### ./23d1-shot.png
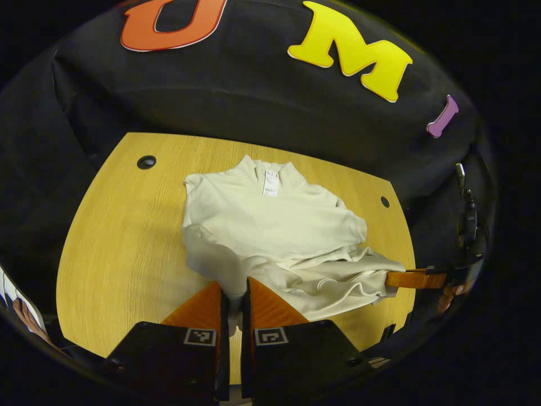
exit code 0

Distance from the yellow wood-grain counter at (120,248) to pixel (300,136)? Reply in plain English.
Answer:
The straight-line distance between pixel (300,136) and the yellow wood-grain counter at (120,248) is 0.563 m.
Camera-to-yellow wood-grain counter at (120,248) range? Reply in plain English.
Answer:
Looking through the camera, the yellow wood-grain counter at (120,248) is about 0.243 m away.
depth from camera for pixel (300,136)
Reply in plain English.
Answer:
The distance between the lens and pixel (300,136) is 0.507 m.
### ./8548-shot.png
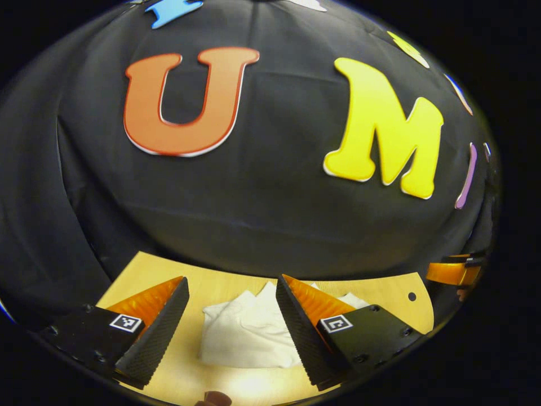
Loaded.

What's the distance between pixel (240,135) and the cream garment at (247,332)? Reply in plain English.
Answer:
A string stretched from pixel (240,135) to the cream garment at (247,332) would measure 0.471 m.
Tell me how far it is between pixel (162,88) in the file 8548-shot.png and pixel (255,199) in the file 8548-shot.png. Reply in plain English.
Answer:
distance from pixel (162,88) in the file 8548-shot.png to pixel (255,199) in the file 8548-shot.png is roughly 0.375 m
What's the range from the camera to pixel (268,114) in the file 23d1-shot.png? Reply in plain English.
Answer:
Pixel (268,114) in the file 23d1-shot.png lies at roughly 0.438 m from the camera.
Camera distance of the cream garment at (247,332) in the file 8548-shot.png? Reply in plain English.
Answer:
In camera coordinates, the cream garment at (247,332) in the file 8548-shot.png has a depth of 0.282 m.
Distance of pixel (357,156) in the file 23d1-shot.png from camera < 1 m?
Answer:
Yes.
